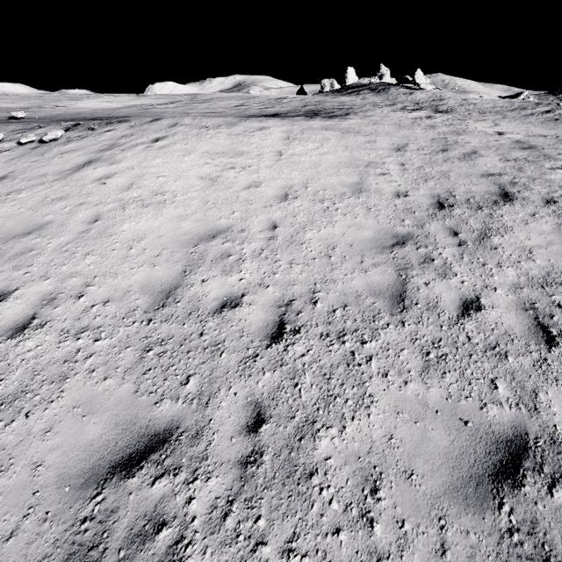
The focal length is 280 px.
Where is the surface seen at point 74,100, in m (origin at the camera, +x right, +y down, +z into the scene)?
(-16.31, -14.23, 22.16)

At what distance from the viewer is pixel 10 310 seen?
477 centimetres

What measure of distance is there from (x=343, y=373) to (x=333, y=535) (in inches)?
67.1

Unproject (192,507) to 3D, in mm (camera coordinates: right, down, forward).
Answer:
(-899, 2304, 2863)

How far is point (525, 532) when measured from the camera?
104 inches

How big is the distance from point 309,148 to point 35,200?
322 inches

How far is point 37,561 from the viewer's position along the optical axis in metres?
2.60

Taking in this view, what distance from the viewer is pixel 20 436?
3.39 m

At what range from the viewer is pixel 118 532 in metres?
2.73

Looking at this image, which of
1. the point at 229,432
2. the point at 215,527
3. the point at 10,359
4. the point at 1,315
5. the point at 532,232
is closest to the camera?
the point at 215,527

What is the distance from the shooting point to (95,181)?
7.69 meters

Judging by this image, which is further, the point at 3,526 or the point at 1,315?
the point at 1,315

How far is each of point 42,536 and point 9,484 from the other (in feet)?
2.49

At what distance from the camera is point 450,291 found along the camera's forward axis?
5.03 metres

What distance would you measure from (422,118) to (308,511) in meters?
21.2

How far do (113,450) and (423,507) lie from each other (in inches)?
134

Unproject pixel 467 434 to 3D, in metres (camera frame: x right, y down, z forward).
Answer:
(2.18, 1.79, 3.29)

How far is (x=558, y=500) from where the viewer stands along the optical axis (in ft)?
9.24

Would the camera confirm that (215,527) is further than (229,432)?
No

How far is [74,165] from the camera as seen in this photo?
837 cm

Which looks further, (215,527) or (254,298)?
(254,298)

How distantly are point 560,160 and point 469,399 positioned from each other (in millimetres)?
12595

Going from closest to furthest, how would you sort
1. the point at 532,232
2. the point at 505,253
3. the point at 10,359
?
the point at 10,359 < the point at 505,253 < the point at 532,232
